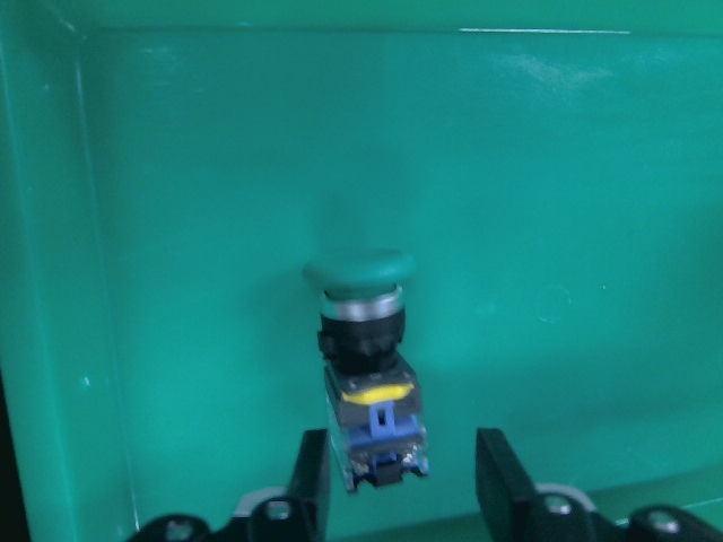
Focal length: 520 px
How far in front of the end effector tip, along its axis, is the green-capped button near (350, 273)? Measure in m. 0.028
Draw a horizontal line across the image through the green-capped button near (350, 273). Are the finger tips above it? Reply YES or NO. NO
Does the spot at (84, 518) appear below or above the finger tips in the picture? below
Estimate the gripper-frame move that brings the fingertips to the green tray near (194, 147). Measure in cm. 7.2 left / 10.0 up / 3.6 forward
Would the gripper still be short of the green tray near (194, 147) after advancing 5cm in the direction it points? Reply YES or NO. NO
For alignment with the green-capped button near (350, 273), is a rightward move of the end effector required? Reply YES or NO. NO
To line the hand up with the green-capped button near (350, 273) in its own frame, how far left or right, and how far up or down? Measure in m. 0.017 left / 0.056 up
